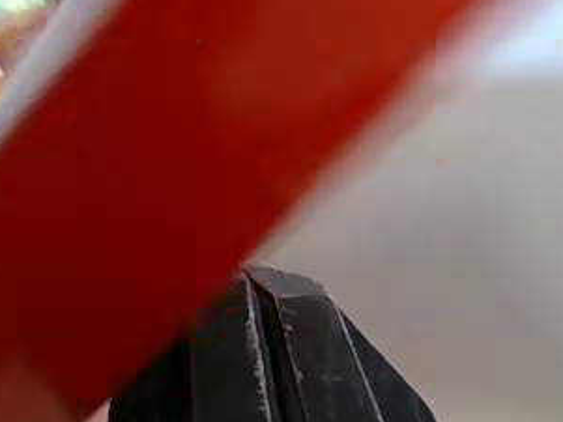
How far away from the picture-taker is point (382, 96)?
0.242 ft

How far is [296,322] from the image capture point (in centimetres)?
8.3

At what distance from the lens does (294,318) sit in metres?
0.083

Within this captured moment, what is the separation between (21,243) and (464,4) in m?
0.049

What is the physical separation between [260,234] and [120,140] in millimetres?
18

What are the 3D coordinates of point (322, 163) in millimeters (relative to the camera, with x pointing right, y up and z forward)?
(4, 5, 76)

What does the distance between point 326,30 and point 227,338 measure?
0.114 feet

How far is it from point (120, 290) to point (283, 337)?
19 mm

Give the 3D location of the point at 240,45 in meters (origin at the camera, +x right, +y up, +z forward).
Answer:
(-0.004, 0.015, 0.069)

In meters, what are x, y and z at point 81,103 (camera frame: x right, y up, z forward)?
(-0.019, 0.010, 0.070)

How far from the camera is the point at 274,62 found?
70mm

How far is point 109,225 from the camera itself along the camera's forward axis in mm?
75

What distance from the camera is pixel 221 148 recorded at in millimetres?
73

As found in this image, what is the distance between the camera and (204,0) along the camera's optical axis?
0.067 m

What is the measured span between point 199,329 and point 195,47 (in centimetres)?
3.3

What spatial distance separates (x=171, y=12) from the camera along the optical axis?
67 millimetres

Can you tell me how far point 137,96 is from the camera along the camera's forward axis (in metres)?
0.070
